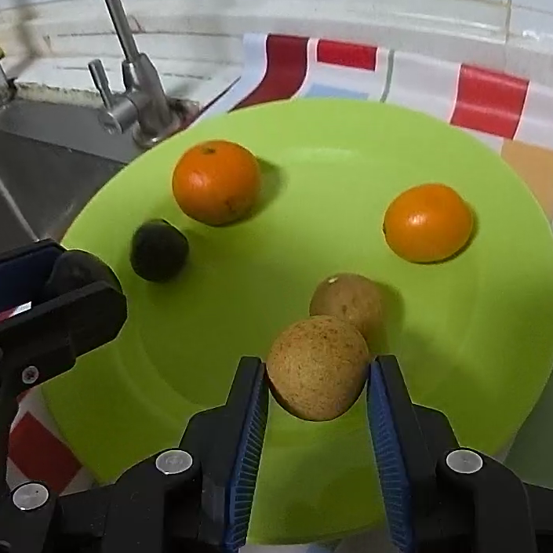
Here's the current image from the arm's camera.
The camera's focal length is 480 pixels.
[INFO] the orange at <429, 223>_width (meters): 0.034
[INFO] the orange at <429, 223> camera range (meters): 0.183
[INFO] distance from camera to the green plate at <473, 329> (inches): 6.6
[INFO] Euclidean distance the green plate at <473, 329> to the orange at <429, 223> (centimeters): 4.4
